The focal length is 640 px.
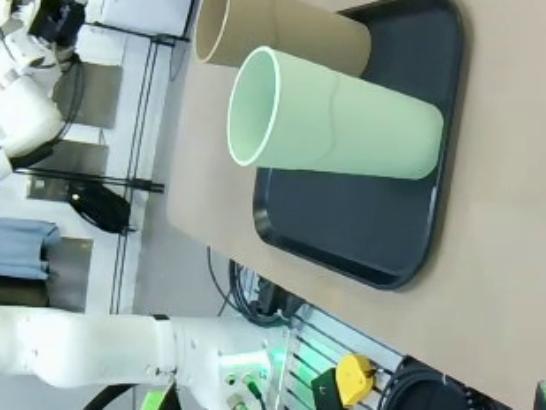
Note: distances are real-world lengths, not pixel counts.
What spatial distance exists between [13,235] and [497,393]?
3984mm

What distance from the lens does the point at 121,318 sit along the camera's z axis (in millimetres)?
960

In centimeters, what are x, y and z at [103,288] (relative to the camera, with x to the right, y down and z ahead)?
(-119.7, 57.7, 437.5)

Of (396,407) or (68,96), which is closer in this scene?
(396,407)

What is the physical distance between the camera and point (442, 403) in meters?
0.650

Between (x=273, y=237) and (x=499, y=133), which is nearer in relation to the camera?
(x=499, y=133)

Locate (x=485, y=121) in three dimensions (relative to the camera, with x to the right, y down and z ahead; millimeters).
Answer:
(160, -65, 467)

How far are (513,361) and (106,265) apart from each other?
4.187 metres

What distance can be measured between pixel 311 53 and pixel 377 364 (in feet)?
1.356

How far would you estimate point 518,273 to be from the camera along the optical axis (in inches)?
16.46

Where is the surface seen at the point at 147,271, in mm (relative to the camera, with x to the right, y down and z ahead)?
(-866, 448, 4334)

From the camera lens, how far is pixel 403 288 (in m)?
0.530

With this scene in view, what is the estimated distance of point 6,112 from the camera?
41.78 inches

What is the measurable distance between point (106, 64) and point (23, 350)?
3.524 m

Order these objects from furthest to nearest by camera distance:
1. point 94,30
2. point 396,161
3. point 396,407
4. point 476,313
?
point 94,30 > point 396,407 > point 396,161 > point 476,313

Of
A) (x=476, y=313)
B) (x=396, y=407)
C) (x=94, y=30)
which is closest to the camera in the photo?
(x=476, y=313)

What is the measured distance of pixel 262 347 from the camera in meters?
1.013

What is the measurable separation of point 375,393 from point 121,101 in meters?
3.721

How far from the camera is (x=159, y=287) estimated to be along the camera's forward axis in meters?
4.065

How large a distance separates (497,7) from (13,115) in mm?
873

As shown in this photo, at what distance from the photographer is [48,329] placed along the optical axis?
34.41 inches

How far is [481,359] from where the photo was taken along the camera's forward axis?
439mm

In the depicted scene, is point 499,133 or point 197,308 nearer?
point 499,133
